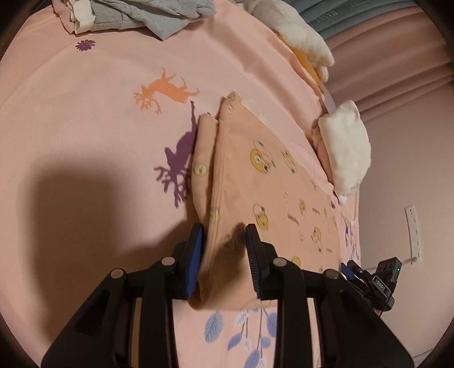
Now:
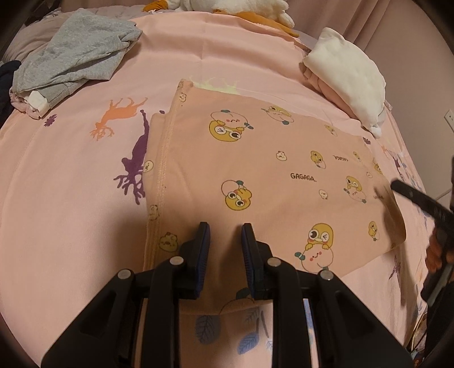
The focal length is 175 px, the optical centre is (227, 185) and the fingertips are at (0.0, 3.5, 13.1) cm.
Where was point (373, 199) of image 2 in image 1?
[325, 250]
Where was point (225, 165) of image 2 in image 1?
[257, 191]
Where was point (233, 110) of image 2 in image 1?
[265, 145]
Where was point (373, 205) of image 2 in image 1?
[324, 255]
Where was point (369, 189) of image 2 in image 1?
[325, 242]
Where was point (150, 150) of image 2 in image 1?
[203, 152]
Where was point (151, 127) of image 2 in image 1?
[202, 127]
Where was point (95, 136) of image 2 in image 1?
[139, 102]
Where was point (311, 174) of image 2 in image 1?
[297, 218]
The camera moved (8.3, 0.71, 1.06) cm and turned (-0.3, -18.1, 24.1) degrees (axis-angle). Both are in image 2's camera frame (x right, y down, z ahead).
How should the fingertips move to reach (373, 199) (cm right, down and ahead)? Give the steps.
In image 1: (325, 250)
Lens distortion: large, but it has little effect on this depth
Without the rotation = (325, 250) rotated by (0.3, 18.1, -24.1) degrees = (442, 195)
Disparity in x = 442 - 373 = 69 px
Pixels from centre = 442 - 227 = 215 px
Depth = (focal length * move right - pixels from centre * move ahead) / disparity = (175 * 8.3 - 215 * 1.06) / 69 = (1452.5 - 227.9) / 69 = 1224.6 / 69 = 17.7 cm
Right of the camera ≈ 20.0 cm
Down from the camera ≈ 2.0 cm
Offset = (right, down, depth) - fingertips = (20.0, 2.0, 17.7) - (0.0, 3.5, 13.1) = (20.0, -1.5, 4.6) cm
Between the fingers? no
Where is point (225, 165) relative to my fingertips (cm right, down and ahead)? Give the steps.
In image 1: (257, 191)
Lens distortion: small
Without the rotation = (257, 191) rotated by (0.3, 18.1, -24.1) degrees = (317, 164)
Disparity in x = 317 - 225 = 92 px
Pixels from centre = 317 - 227 = 90 px
Depth = (focal length * move right - pixels from centre * move ahead) / disparity = (175 * 8.3 - 90 * 1.06) / 92 = (1452.5 - 95.4) / 92 = 1357.1 / 92 = 14.8 cm
Right of the camera = (x - centre x) * depth / focal length = (225 - 227) * 14.8 / 175 = -0.2 cm
Down from the camera = (y - centre y) * depth / focal length = (165 - 185) * 14.8 / 175 = -1.7 cm
Offset = (right, down, depth) - fingertips = (-0.2, -1.7, 14.8) - (0.0, 3.5, 13.1) = (-0.2, -5.2, 1.7) cm
Between the fingers? no
